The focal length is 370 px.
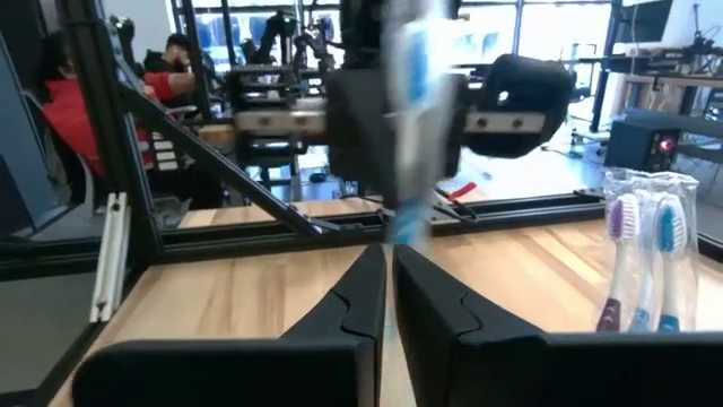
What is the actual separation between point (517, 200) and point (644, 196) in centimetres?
41.4

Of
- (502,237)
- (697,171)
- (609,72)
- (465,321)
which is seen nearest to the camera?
(465,321)

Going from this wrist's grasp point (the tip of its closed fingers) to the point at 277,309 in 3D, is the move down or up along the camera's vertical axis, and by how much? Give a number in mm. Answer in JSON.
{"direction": "down", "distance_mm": 99}

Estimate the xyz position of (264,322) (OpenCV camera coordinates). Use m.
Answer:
(-0.097, 0.126, 0.378)

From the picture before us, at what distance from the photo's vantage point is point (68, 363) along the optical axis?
33.2cm

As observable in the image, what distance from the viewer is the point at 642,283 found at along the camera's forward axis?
0.659 ft

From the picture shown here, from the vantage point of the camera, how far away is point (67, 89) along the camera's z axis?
1.604m

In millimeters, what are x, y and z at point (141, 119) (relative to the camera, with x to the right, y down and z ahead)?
(-251, -93, 421)

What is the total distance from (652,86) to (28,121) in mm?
4762

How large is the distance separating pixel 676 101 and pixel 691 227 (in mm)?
3844

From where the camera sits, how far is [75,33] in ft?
1.253

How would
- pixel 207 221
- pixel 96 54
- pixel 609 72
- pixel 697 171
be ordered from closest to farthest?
1. pixel 96 54
2. pixel 207 221
3. pixel 697 171
4. pixel 609 72

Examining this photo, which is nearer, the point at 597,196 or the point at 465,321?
the point at 465,321

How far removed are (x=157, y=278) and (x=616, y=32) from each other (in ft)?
14.564

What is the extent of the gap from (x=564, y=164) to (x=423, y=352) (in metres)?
3.749

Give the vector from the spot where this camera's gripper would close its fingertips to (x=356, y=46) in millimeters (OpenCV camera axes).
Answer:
(-12, -97, 78)

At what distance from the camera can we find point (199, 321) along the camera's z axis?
38.1cm

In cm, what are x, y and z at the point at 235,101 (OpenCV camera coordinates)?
(-7.2, -5.8, 21.4)

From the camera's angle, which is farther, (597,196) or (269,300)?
(597,196)

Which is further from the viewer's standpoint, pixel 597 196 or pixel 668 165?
pixel 668 165

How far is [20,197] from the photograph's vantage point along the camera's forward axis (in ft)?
7.712

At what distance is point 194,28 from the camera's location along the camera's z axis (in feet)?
4.694

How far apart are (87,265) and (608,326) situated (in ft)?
1.862

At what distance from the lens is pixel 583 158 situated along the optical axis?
344.4cm

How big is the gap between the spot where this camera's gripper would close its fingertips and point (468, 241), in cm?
43.5

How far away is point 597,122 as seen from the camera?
3729mm

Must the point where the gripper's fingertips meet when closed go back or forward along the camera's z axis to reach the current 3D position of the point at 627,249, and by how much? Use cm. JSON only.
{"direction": "forward", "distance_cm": 9.7}
